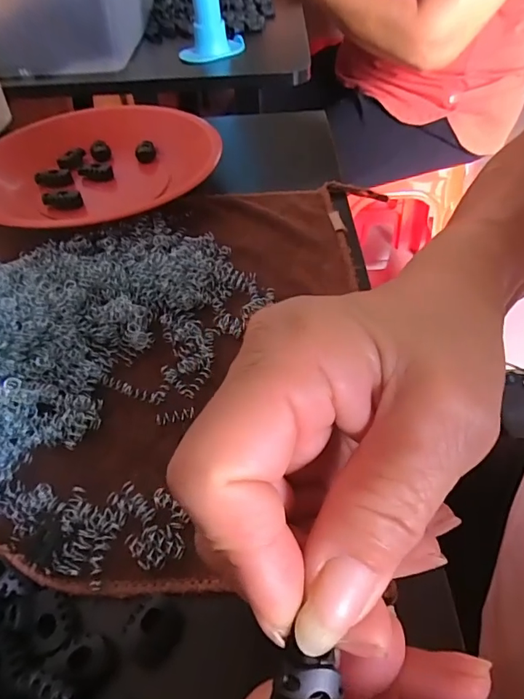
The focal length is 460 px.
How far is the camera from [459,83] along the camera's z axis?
77.5 centimetres

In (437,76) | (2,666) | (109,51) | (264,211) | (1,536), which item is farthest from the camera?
(437,76)

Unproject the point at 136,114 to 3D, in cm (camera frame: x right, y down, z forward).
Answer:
(-11.3, -21.1, 41.3)

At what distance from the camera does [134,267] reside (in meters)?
0.281

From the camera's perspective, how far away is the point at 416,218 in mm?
1374

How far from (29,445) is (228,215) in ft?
0.680

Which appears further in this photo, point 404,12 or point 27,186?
point 404,12

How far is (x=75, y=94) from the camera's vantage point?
22.61 inches

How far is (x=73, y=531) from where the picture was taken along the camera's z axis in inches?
7.43

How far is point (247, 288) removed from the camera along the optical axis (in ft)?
0.930

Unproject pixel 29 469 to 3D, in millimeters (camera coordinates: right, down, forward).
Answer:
(-106, 55, 211)

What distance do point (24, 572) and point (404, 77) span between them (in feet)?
2.938

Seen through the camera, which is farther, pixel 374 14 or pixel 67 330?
pixel 374 14

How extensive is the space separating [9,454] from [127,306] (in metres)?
0.098

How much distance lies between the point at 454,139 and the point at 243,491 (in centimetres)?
92.3

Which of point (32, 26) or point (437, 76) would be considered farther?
point (437, 76)

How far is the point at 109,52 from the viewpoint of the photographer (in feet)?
1.948

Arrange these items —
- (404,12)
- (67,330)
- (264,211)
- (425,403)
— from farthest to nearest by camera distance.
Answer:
(404,12)
(264,211)
(67,330)
(425,403)

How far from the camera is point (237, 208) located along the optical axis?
1.126 feet

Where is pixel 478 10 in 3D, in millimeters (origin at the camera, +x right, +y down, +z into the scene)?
(307, -480, 655)

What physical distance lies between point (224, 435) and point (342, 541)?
0.124ft

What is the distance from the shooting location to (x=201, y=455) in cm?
10.0

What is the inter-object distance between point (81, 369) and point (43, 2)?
0.586 metres
